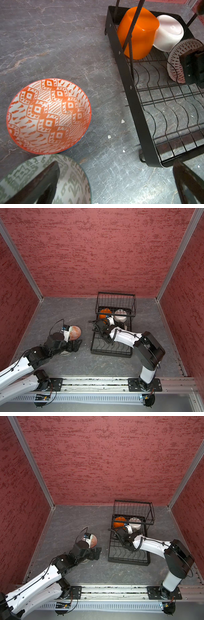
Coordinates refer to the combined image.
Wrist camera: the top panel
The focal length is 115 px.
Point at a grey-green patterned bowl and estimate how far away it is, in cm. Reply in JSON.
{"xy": [69, 182], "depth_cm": 18.2}
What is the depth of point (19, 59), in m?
0.28
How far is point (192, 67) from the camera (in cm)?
22.4
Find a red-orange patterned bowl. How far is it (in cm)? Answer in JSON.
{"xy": [48, 115], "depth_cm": 22.0}
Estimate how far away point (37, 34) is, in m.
0.32
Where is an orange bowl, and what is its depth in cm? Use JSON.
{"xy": [139, 32], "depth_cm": 27.4}
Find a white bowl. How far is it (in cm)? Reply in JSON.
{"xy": [169, 33], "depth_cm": 33.7}
